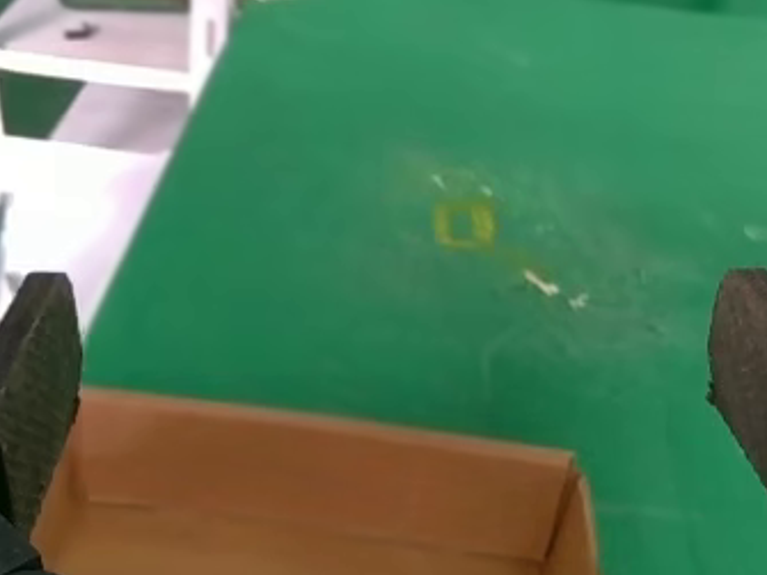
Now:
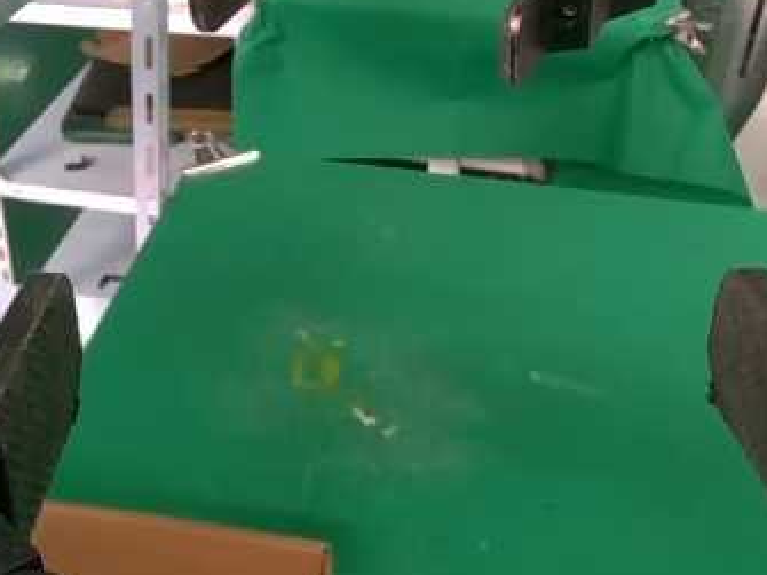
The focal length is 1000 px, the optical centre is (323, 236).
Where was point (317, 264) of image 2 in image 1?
[439, 97]
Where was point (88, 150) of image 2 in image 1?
[89, 17]
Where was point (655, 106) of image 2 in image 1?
out of view
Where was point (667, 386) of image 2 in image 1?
out of view
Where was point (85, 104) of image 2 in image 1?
out of view
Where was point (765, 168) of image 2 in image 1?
out of view
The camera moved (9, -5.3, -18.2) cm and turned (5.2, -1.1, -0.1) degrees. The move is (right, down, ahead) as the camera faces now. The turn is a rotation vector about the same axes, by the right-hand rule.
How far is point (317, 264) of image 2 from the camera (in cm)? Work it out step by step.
In image 1: (439, 97)
Lens distortion: small
Without the rotation = (439, 97) rotated by (-5.2, 1.1, 0.1) degrees = (458, 189)
Shift in x = 458 − 317 = 141 px
Pixels from centre = 458 − 323 = 135 px
Depth = (focal length × move right − pixels from centre × move ahead) ÷ shift = (1000 × 9 − 135 × (-18.2)) ÷ 141 = (9000 − (-2457)) ÷ 141 = 11457 ÷ 141 = 81.3 cm
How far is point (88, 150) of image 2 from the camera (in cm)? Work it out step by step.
In image 1: (89, 17)
Lens distortion: small
Without the rotation = (89, 17) rotated by (-5.2, 1.1, 0.1) degrees = (113, 111)
Shift in y = 111 − 150 = -39 px
Pixels from centre = 111 − 236 = -125 px
Depth = (focal length × move down − pixels from centre × move ahead) ÷ shift = (1000 × (-5.3) − (-125) × (-18.2)) ÷ (-39) = (-5300 − 2275) ÷ (-39) = -7575 ÷ (-39) = 194.2 cm
